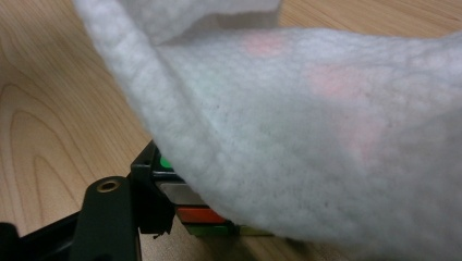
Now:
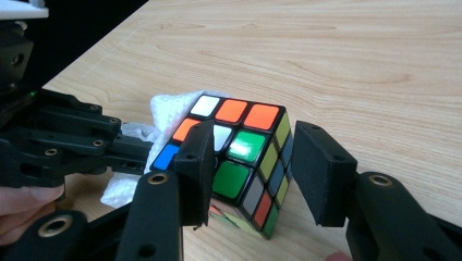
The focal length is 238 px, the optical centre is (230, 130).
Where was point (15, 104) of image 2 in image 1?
out of view
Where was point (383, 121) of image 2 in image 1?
out of view
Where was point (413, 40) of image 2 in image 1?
out of view
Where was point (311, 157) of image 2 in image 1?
on the gripper
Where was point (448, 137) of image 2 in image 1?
out of view
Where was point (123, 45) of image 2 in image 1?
out of view
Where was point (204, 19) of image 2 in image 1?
out of view
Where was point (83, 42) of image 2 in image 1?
out of view
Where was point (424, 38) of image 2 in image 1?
out of view
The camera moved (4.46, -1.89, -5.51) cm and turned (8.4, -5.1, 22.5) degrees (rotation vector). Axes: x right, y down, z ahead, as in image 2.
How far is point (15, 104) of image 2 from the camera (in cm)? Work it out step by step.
Same point in image 1: out of view, so can't triangulate
Depth: about 13.6 cm
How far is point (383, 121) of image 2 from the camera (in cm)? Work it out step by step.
Same point in image 1: out of view, so can't triangulate
Depth: about 15.7 cm
